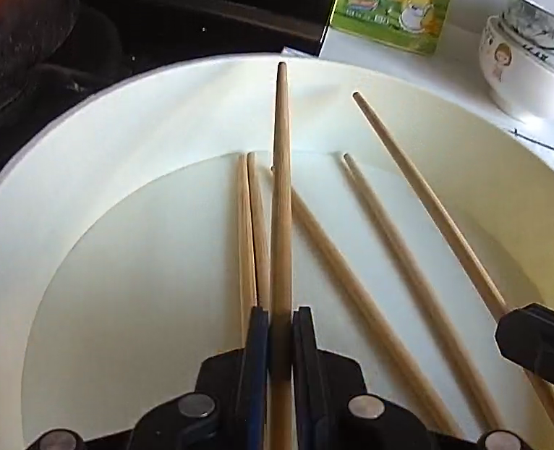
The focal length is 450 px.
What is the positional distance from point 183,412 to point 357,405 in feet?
0.109

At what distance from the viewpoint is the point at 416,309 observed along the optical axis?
200 millimetres

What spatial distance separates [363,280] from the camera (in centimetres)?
20.5

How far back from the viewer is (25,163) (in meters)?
0.136

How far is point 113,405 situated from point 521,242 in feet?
0.743

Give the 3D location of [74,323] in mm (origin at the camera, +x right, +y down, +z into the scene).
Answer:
(-81, 40, 161)

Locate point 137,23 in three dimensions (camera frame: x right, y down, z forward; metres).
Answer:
(-0.134, -0.191, 0.376)

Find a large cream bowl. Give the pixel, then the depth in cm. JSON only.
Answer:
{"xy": [6, 231], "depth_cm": 13.2}

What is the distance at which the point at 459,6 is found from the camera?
0.432 metres

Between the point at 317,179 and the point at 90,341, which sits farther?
the point at 317,179

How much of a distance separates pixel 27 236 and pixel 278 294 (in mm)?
96

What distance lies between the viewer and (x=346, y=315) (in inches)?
7.51

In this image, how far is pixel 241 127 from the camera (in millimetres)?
229

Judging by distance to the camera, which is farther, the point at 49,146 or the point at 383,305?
the point at 383,305

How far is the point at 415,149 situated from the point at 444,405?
14.3 cm

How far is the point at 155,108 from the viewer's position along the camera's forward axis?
0.190 meters

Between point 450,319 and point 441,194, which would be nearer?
point 450,319

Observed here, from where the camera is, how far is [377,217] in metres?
0.230
